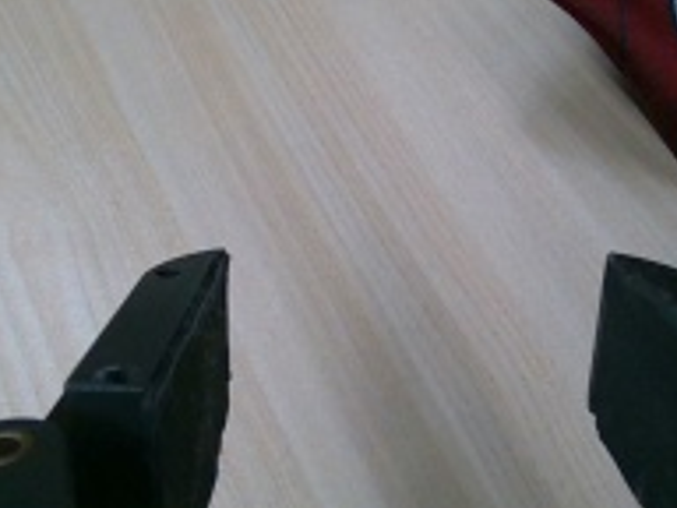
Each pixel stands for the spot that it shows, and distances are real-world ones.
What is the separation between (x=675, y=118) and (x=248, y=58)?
0.10 m

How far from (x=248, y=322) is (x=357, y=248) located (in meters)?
0.03

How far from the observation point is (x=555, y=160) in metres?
0.18

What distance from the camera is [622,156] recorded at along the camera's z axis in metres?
0.18

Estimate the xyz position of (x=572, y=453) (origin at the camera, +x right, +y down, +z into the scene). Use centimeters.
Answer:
(4.8, 4.1, 15.8)

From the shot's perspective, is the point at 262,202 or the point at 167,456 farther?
the point at 262,202

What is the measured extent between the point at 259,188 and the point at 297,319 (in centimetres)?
3.4

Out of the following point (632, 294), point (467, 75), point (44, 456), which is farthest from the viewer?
point (467, 75)

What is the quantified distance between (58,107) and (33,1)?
36mm

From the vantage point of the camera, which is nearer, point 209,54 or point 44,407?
point 44,407

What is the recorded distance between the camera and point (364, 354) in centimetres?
17.0

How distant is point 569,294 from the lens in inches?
6.65

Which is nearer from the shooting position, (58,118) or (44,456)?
(44,456)

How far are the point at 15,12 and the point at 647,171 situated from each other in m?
0.17

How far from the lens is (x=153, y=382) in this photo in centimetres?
7.3

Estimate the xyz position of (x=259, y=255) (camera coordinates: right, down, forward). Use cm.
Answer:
(-1.9, 0.0, 18.1)

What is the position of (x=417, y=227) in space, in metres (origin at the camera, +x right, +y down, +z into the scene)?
(0.018, -0.006, 0.178)

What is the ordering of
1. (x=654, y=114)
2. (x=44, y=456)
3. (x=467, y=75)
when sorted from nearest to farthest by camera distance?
(x=44, y=456), (x=654, y=114), (x=467, y=75)

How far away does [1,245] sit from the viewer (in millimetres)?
190

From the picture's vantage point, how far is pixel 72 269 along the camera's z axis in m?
0.18

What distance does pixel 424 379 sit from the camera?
16.7 centimetres

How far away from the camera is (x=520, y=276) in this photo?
6.75 inches

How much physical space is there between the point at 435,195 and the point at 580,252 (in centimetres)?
3.5
